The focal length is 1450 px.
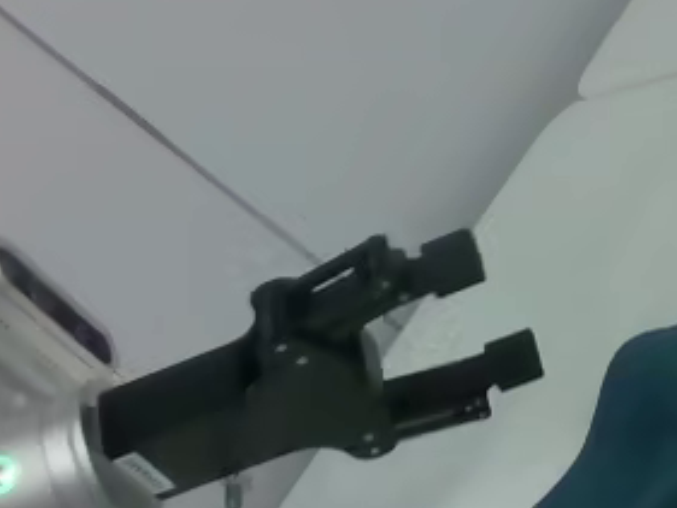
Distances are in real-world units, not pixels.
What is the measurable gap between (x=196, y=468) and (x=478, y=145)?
513 mm

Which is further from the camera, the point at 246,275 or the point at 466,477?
the point at 246,275

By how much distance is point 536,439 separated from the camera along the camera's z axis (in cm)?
66.1

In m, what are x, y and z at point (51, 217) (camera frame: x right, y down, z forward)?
(-0.168, -0.021, 0.887)

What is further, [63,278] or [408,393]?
[63,278]

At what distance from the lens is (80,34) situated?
883 millimetres

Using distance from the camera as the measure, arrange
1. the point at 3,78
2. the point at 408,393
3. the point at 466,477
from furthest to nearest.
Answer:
1. the point at 3,78
2. the point at 466,477
3. the point at 408,393

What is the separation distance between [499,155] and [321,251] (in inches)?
5.47

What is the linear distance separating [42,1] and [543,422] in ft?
1.32

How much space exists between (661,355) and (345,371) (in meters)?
0.17

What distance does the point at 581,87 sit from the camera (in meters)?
0.92

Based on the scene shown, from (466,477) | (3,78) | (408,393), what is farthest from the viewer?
(3,78)

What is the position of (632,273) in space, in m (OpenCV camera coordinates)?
(0.140, 0.009, 0.685)

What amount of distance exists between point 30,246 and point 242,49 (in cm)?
17.5

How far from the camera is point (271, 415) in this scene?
48.1 cm

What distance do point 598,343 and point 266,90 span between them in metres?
0.33

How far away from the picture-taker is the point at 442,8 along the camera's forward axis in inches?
37.41

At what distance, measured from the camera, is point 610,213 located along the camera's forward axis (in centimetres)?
75.3

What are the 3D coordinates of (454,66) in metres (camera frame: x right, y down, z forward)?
(0.076, -0.123, 0.957)

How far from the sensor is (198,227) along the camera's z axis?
915 mm

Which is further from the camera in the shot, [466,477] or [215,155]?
[215,155]

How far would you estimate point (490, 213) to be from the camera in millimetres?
909

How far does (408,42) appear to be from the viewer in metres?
0.95
